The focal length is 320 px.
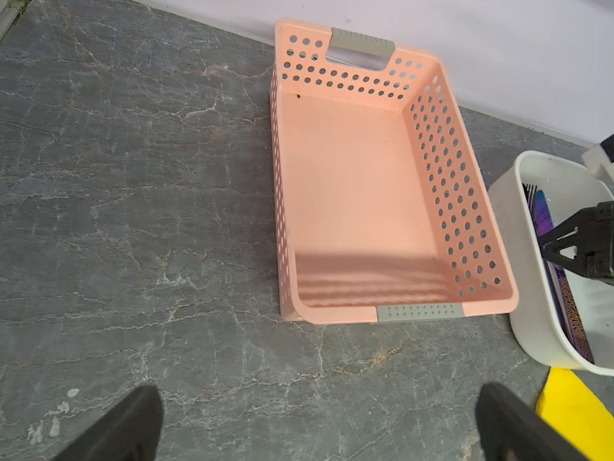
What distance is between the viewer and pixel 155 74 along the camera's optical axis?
0.369 m

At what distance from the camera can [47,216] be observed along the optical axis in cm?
28.5

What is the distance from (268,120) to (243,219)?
12.7 centimetres

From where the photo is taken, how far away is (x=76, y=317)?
26.5 centimetres

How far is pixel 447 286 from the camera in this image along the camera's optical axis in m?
0.363

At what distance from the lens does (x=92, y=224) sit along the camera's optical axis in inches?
11.53

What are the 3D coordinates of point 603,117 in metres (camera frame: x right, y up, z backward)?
(0.520, 0.185, -0.553)

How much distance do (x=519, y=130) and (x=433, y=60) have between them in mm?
244

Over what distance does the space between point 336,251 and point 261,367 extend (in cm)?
13.0

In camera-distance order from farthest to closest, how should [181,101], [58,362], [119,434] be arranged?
[181,101] → [58,362] → [119,434]

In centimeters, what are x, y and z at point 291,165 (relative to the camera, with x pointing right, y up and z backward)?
(-1.8, 7.0, -37.1)

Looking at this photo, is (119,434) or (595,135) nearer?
(119,434)

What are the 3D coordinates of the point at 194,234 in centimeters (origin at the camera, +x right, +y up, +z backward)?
(-10.7, -0.3, -31.4)

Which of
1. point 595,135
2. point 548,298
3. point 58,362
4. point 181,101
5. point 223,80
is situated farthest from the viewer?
point 595,135

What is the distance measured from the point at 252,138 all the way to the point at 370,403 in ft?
0.933

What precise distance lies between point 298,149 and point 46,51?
0.282m

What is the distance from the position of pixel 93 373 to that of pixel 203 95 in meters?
0.282

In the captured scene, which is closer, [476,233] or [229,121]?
[476,233]

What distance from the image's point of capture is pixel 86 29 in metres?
0.366

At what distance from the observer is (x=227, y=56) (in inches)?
16.11

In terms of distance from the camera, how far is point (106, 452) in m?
0.074

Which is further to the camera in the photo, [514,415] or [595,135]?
[595,135]

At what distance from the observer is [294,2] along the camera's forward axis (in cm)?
42.1
